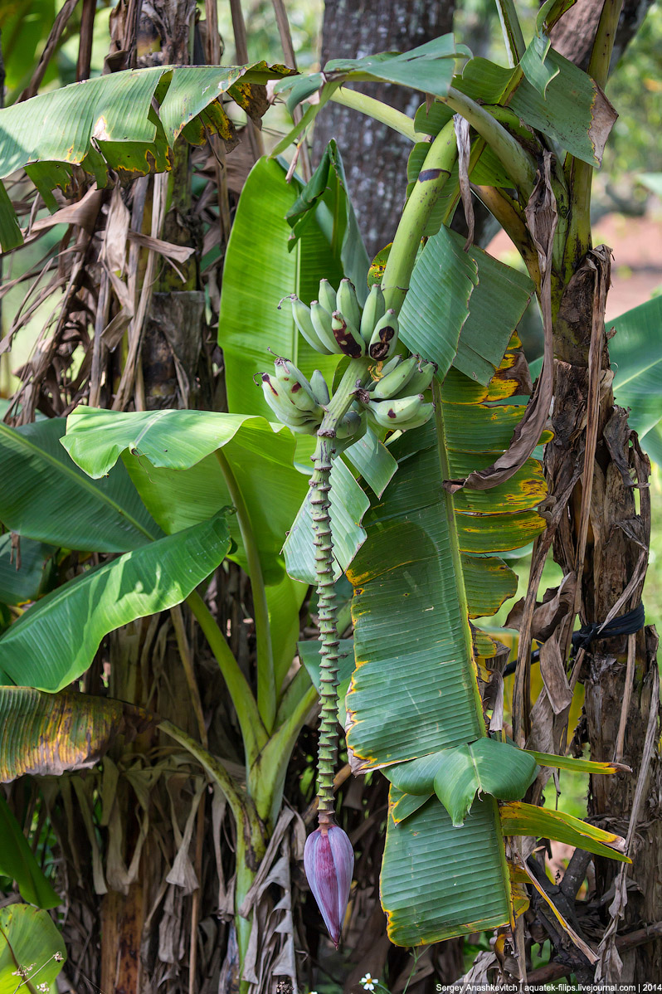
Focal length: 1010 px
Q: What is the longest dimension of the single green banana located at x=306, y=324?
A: 0.12 metres
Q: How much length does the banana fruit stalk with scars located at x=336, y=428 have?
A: 1.05 metres
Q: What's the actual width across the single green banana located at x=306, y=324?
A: 0.03 metres
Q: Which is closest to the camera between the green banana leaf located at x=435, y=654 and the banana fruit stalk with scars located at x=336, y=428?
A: the banana fruit stalk with scars
